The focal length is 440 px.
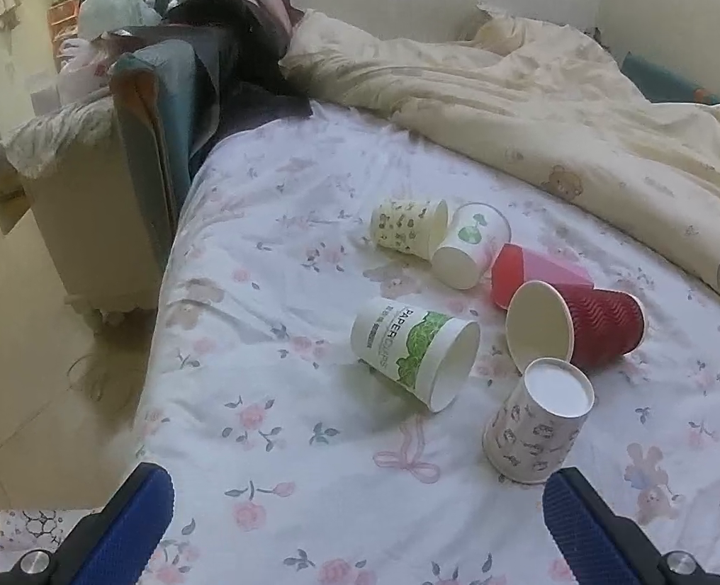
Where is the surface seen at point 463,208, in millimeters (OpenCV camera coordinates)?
(112, -93, 464)

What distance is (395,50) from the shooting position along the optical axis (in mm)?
1248

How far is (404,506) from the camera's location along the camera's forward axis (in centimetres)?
25.6

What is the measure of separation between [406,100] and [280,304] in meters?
0.58

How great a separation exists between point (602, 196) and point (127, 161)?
2.203ft

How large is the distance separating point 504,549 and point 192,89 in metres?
0.67

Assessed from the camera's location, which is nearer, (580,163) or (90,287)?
(580,163)

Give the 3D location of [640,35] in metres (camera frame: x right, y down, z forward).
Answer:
(1.095, -1.062, 1.241)

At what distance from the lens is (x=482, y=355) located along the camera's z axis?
0.38 metres

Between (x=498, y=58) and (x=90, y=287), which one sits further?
(x=498, y=58)

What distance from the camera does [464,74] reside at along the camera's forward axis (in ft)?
2.87

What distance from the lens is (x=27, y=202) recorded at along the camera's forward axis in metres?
0.75

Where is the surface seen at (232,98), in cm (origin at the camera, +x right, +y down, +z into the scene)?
(-30.3, -47.7, 95.7)

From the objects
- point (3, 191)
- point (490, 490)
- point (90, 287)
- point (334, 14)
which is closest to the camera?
point (490, 490)

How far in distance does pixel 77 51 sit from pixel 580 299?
1.03 meters

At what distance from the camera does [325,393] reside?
1.083 ft

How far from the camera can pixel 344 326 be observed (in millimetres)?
392

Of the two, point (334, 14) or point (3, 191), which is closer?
point (3, 191)

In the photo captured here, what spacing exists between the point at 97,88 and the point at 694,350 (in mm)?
1073

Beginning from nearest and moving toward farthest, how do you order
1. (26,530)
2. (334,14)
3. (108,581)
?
(108,581), (26,530), (334,14)

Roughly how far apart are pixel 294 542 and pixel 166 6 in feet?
4.28

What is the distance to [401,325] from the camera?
0.31 m

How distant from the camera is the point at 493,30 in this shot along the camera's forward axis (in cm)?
118.5
